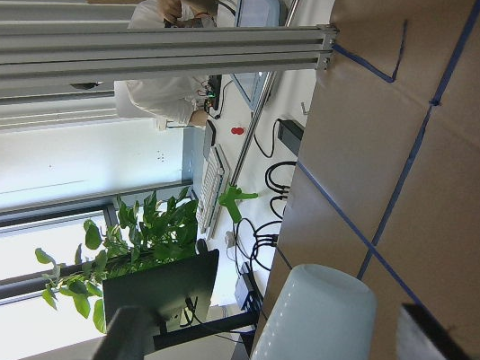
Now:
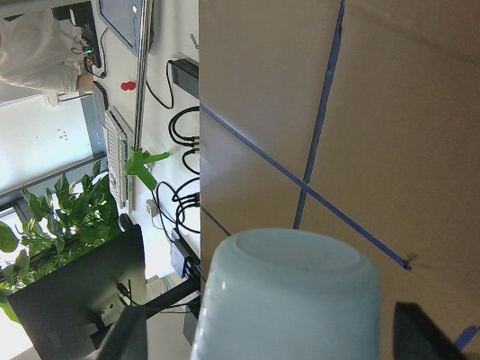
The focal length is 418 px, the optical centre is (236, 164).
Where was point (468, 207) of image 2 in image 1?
out of view
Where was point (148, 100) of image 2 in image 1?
[252, 146]
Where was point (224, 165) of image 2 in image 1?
[306, 215]
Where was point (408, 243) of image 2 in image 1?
[450, 316]
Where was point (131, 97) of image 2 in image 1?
[237, 140]
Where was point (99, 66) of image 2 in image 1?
[216, 109]
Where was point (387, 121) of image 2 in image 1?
[449, 210]
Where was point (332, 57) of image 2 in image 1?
[413, 150]
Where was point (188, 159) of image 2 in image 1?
[275, 203]
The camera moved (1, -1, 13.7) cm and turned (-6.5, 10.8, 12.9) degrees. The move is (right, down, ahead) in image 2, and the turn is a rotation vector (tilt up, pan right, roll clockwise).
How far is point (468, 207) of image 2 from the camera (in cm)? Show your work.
Match in image 1: out of view, so can't triangulate
Estimated depth ≈ 37.7 cm
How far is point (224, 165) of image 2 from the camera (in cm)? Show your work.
Match in image 1: (306, 215)
Lens distortion: small
Without the rotation = (306, 215) rotated by (6.5, -10.8, -12.9) degrees = (231, 159)
Disparity in x = 231 − 224 = 7 px, too small to triangulate
Estimated depth ≈ 70.0 cm
